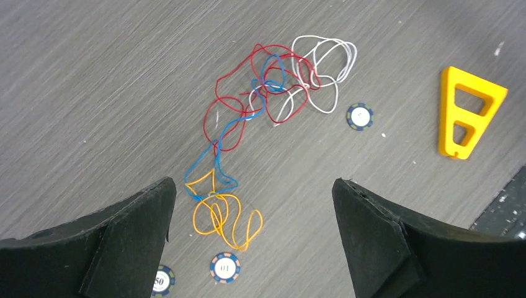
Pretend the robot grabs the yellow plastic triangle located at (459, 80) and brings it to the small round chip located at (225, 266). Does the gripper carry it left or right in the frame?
Left
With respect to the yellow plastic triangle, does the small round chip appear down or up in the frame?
Down
